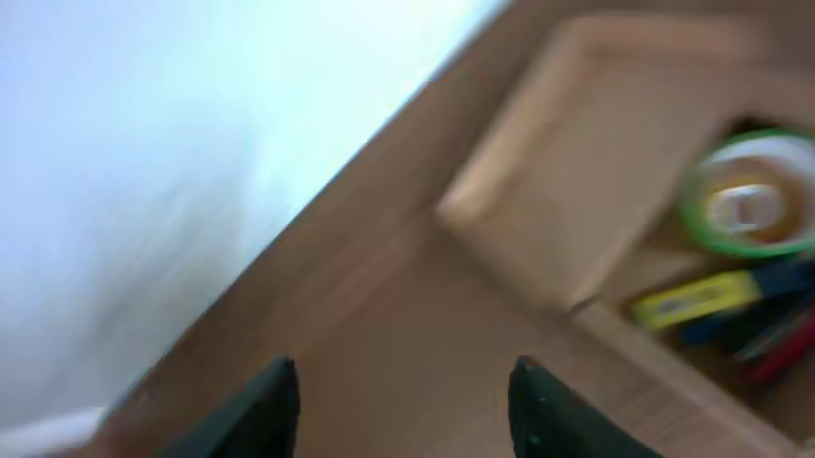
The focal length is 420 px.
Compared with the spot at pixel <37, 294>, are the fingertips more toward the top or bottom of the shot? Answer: Bottom.
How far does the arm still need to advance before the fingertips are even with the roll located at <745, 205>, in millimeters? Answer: Roughly 229 millimeters.
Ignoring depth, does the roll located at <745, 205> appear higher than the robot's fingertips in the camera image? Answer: Yes.
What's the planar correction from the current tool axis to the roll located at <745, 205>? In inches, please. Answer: 10.5 inches right / 2.1 inches down.
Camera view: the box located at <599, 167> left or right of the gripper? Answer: Right.
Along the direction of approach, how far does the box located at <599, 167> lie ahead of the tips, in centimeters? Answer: Roughly 24.0 centimeters.
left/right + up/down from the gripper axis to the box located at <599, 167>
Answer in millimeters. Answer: 150 millimeters right / 26 millimeters down.
